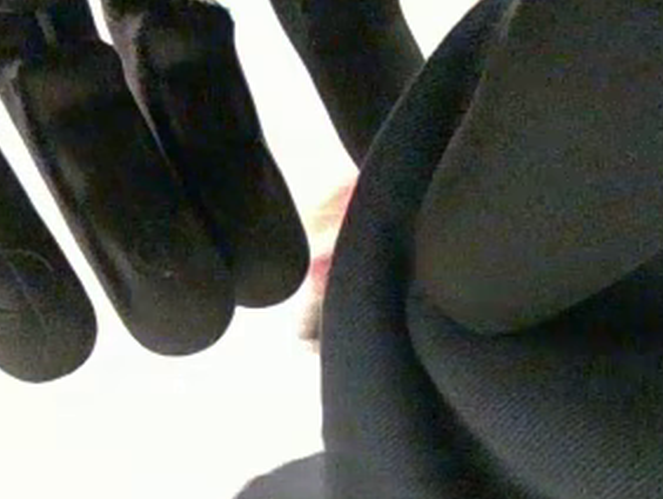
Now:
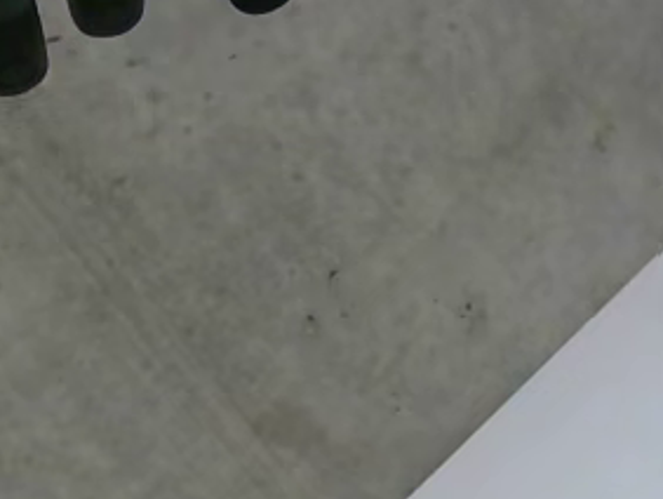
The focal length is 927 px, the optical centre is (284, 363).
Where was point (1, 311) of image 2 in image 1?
out of view
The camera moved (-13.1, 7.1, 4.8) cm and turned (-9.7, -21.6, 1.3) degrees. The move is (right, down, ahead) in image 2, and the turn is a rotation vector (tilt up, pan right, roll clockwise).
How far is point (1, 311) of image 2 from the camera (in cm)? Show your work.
In image 1: out of view, so can't triangulate
Estimated depth ≈ 62.9 cm
